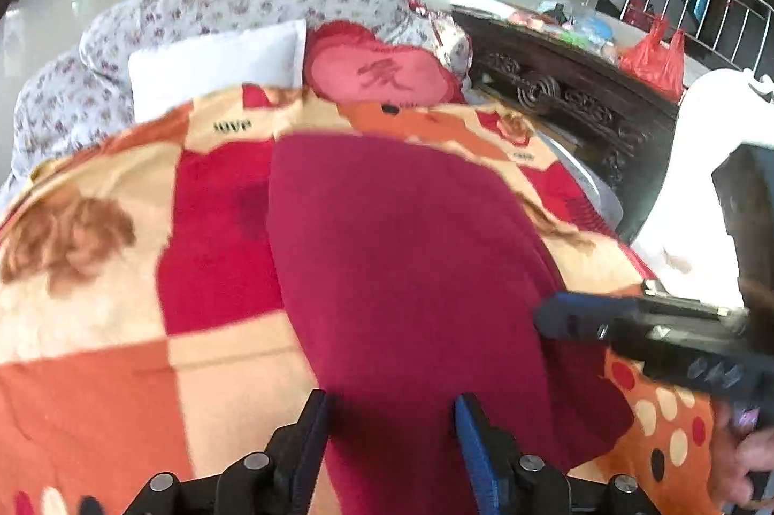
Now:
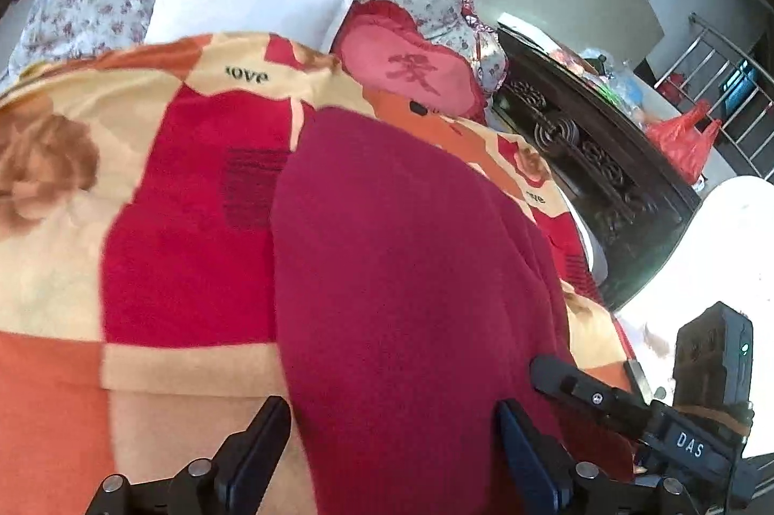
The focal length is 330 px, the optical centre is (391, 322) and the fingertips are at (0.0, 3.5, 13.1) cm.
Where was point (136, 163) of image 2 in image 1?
[163, 217]
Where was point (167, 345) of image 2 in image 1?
[215, 327]
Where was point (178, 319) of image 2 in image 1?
[220, 308]
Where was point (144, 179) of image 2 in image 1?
[173, 226]
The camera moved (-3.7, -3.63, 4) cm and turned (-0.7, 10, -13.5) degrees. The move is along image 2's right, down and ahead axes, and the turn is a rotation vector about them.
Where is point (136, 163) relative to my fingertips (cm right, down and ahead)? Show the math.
Same point in image 1: (163, 217)
Lens distortion: too large to triangulate
Estimated depth: about 17.7 cm
Right of the camera: about -20.0 cm
Down from the camera: about -12.5 cm
From the fingertips = (right, down, depth) - fingertips = (-20.0, -12.5, 17.7) - (0.0, 3.5, 13.1) = (-20.0, -16.0, 4.6) cm
Would the fingertips close on that exact spot? no
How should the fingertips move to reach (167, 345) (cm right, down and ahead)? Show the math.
Same point in image 1: (215, 327)
Lens distortion: too large to triangulate
Estimated depth: about 11.5 cm
Right of the camera: about -9.4 cm
Down from the camera: about 1.0 cm
From the fingertips = (right, down, depth) - fingertips = (-9.4, 1.0, 11.5) - (0.0, 3.5, 13.1) = (-9.4, -2.5, -1.6) cm
Would the fingertips close on that exact spot? no
